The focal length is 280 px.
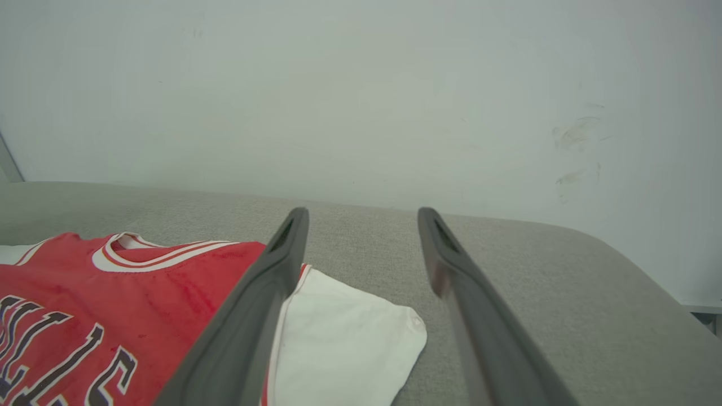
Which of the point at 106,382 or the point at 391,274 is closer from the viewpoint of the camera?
the point at 106,382

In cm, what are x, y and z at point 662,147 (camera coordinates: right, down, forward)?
(58.9, -10.2, 50.7)

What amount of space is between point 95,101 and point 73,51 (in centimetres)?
10.8

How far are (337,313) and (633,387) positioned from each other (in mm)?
237

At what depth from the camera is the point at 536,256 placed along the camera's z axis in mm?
339

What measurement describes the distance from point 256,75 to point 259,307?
56.7cm

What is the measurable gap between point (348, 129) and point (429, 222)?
0.493 metres

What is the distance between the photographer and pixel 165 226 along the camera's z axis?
34.0 cm

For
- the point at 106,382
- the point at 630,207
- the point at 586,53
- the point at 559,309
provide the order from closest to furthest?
1. the point at 106,382
2. the point at 559,309
3. the point at 586,53
4. the point at 630,207

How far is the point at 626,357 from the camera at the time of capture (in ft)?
0.715

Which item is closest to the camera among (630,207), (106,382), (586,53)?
(106,382)

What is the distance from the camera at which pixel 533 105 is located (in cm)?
50.4

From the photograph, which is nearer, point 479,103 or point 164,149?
point 479,103

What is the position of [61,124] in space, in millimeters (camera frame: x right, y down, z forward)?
(-733, -183, 630)

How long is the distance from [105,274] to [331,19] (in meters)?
0.491

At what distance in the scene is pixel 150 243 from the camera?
29.9 centimetres

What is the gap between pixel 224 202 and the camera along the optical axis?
423mm

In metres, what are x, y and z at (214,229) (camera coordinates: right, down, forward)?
(-0.184, 0.037, 0.340)

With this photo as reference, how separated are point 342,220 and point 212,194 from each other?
0.231 metres

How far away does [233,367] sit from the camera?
0.191ft

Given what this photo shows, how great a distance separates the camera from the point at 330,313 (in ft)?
0.750

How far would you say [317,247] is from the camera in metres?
0.318
